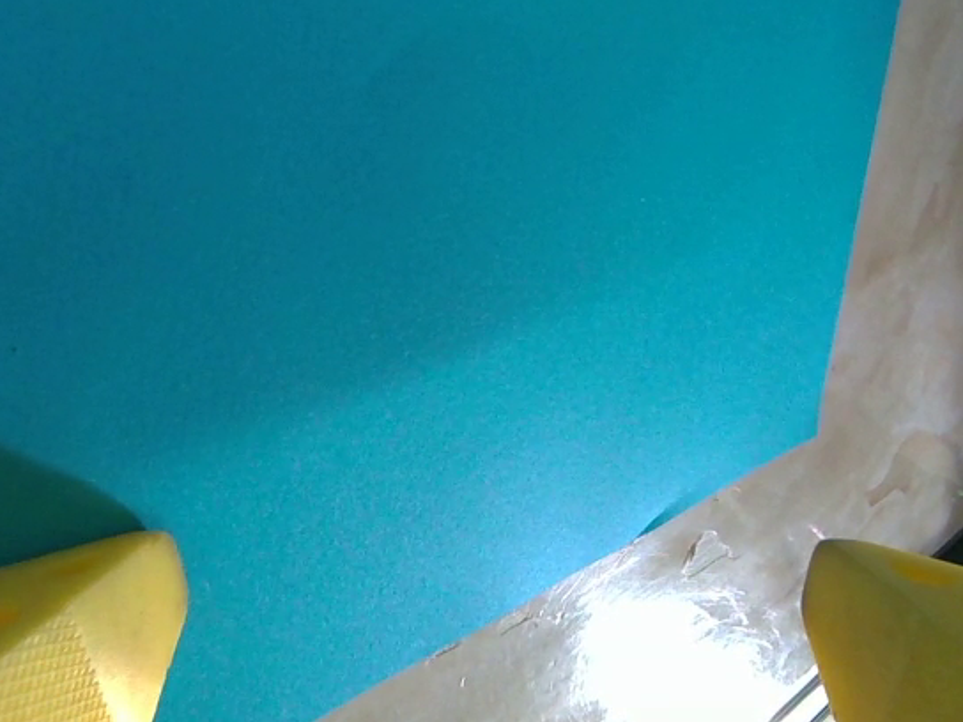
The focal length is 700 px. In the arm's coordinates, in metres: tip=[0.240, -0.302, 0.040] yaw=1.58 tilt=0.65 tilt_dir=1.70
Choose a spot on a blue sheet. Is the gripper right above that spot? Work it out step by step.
Blue sheet: at (390, 236)
Going straight down, the gripper lands at: (397, 480)
Error right in the image ~ 0.000 m
Error up in the image ~ 0.041 m
Image right, in the arm's axes = (cos(yaw), sin(yaw)) = (cos(1.58), sin(1.58)) = (-0.009, 1.000)
Image up, in the arm's axes = (-sin(yaw), cos(yaw)) = (-1.000, -0.009)
Move = error right * image right + error up * image up = 0.000 * (-0.009, 1.000) + 0.041 * (-1.000, -0.009) = (-0.041, 0.000) m
New position = tip + move = (0.240, -0.302) + (-0.041, 0.000) = (0.199, -0.302) m
Distance to move = sqrt((-0.041)**2 + 0.000**2) = 0.041 m
Lined up (within 0.02 m)? 0.041 >= 0.02, so no
